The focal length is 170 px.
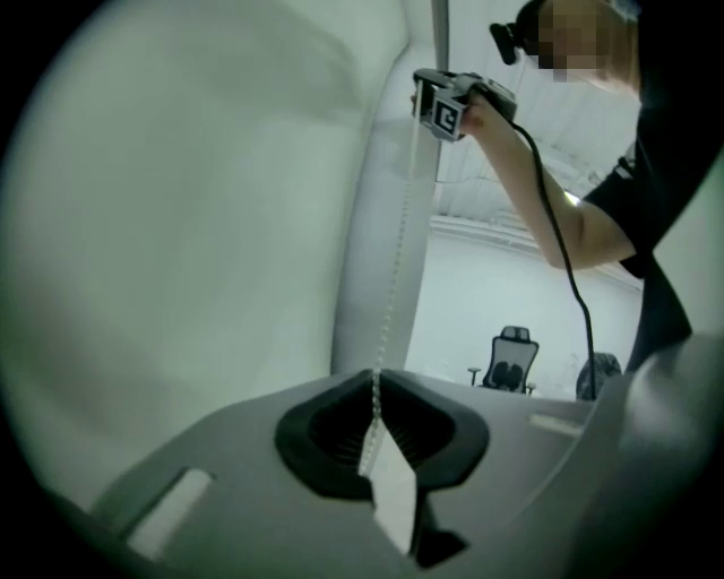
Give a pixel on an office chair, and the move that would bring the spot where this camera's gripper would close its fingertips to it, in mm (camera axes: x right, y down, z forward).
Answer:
[511,356], offset (1379, 613, 1162)

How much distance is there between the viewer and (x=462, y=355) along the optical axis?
74.76 inches

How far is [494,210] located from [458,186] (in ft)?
2.279

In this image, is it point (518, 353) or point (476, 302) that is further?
point (476, 302)

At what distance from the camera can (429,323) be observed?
2.085 m

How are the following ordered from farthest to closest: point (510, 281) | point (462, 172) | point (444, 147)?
point (510, 281)
point (462, 172)
point (444, 147)

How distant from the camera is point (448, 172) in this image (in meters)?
1.617

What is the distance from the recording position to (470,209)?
2101 millimetres

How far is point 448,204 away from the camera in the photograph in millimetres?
2135

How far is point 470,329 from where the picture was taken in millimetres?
1956

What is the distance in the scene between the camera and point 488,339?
1.869 m

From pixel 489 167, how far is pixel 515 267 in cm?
145.5

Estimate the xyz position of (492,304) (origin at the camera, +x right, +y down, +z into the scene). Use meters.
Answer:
(1.675, 0.232, 1.965)

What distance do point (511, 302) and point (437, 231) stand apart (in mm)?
1473

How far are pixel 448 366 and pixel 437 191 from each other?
215.0 centimetres

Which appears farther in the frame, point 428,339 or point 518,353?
point 428,339

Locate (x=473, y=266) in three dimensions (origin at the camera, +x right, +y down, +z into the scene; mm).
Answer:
(1490, -296, 2150)

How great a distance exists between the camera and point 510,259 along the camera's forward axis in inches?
80.59
